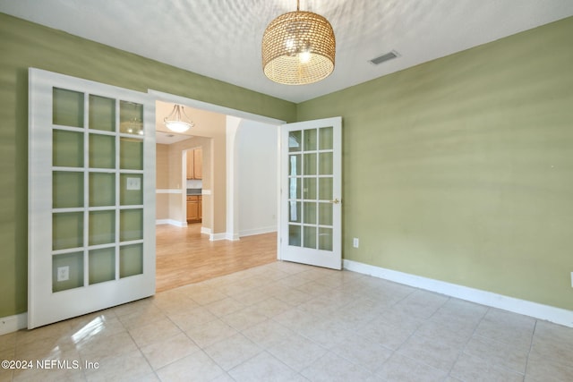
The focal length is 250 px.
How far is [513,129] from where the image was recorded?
7.52ft

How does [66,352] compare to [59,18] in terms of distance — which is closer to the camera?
[66,352]

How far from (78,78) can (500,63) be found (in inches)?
150

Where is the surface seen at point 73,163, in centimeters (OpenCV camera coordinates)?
(-187, -24, 223)

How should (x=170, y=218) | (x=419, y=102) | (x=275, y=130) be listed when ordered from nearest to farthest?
(x=419, y=102) → (x=275, y=130) → (x=170, y=218)

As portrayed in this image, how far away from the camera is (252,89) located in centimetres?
348

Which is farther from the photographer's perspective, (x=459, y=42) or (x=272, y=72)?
(x=459, y=42)

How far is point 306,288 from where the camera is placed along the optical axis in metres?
2.84

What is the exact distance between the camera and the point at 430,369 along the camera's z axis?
1.56 meters

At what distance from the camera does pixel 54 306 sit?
6.88 ft

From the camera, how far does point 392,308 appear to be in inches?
93.4

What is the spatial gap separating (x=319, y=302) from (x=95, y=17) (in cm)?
313

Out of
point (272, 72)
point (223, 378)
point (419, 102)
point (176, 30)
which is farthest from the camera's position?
point (419, 102)

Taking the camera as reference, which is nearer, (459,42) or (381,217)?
(459,42)

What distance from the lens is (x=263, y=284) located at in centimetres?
295

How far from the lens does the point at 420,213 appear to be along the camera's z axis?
2854 mm

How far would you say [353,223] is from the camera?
11.3ft

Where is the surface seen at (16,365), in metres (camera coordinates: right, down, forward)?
(-1.71, 1.10, 1.61)

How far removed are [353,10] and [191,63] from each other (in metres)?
1.76

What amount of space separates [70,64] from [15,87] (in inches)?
17.2

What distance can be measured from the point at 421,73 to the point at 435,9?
3.10 ft

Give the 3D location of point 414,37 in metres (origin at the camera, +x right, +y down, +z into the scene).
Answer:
(1.15, -1.39, 2.30)

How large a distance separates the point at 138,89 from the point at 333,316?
288 cm
